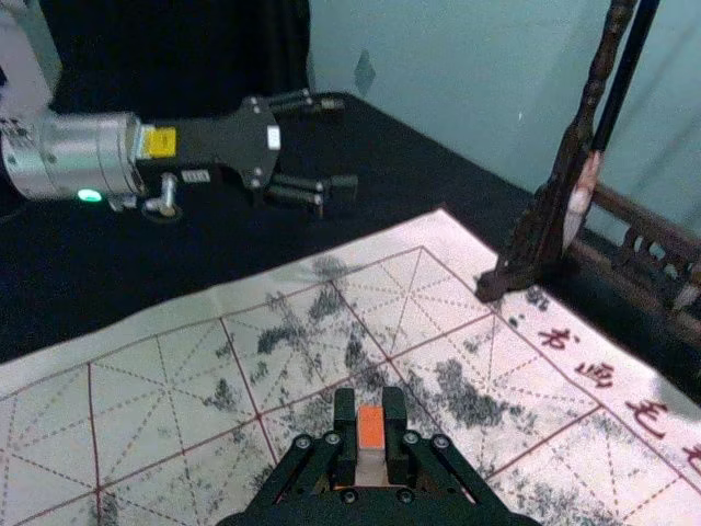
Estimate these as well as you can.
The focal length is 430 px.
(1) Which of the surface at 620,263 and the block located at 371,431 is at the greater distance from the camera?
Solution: surface at 620,263
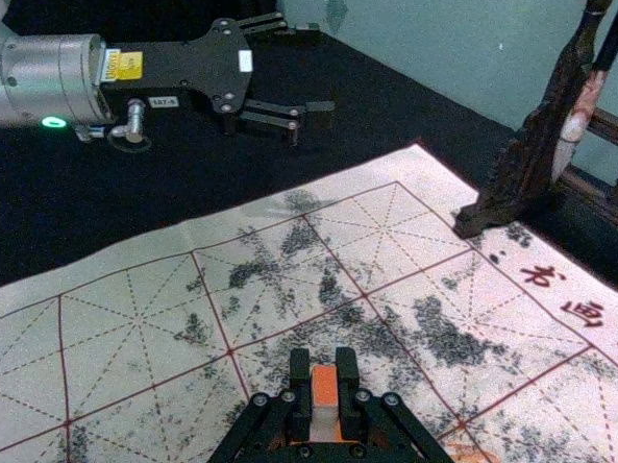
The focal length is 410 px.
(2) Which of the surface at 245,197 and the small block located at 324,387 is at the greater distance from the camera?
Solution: surface at 245,197
